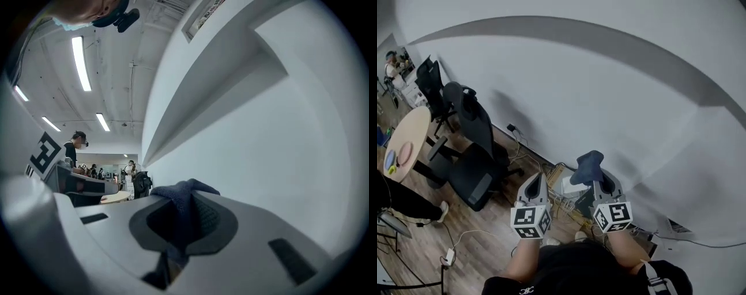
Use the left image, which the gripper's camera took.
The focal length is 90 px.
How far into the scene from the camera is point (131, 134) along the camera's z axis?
151.30 inches

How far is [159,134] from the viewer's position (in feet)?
2.557

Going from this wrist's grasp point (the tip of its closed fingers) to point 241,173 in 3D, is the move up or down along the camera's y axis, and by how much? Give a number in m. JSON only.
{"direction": "down", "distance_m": 0.044}

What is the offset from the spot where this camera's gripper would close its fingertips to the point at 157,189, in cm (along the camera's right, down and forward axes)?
(-2.7, -0.3, -1.4)

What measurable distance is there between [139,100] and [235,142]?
2.590 metres

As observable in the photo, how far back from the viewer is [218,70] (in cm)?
25.6

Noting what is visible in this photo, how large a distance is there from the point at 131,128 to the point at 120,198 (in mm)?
3014

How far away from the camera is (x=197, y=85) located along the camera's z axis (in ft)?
1.058

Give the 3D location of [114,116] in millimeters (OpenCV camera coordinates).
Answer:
(-2484, -1057, 2417)

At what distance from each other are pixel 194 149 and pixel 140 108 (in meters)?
2.588

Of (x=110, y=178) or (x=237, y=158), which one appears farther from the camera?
(x=110, y=178)

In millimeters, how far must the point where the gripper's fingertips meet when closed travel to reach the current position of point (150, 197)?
41

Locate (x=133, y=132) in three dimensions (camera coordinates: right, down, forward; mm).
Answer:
(-2420, -667, 3656)

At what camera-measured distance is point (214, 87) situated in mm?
331

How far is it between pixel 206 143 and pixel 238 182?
238 mm

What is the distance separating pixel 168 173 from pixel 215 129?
74.2 cm

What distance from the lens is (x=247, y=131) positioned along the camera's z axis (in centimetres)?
26.3

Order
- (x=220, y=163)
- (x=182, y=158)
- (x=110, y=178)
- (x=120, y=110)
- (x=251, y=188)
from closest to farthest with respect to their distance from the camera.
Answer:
(x=251, y=188) → (x=220, y=163) → (x=182, y=158) → (x=120, y=110) → (x=110, y=178)

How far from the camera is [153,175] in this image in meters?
1.860

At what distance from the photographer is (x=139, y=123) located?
3.046m

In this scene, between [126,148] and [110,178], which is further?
[110,178]

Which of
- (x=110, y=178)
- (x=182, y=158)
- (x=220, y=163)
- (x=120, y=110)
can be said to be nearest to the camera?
(x=220, y=163)

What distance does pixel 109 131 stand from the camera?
3.129 meters

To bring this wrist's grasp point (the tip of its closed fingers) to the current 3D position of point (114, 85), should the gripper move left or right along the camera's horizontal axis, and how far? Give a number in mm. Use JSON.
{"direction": "left", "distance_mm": 1655}

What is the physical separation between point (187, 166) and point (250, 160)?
41.2 centimetres

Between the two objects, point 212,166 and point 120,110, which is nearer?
point 212,166

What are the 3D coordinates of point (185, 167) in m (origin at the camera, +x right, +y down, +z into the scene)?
(-0.006, 0.148, 0.624)
